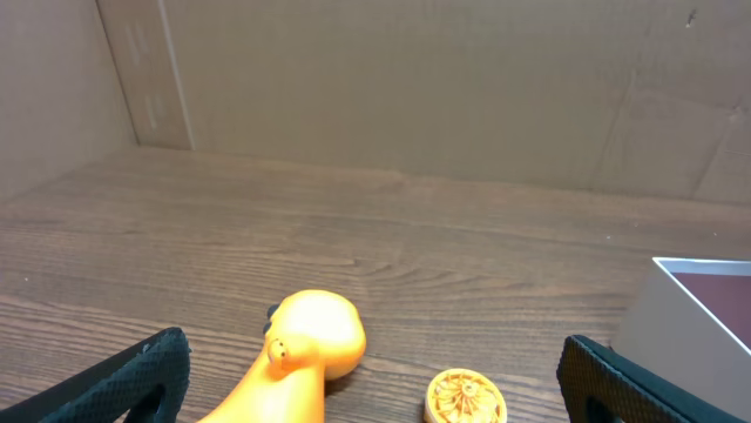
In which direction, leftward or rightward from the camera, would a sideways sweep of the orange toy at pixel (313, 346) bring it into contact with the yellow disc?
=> Rightward.
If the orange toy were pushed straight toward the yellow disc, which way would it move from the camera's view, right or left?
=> Right.
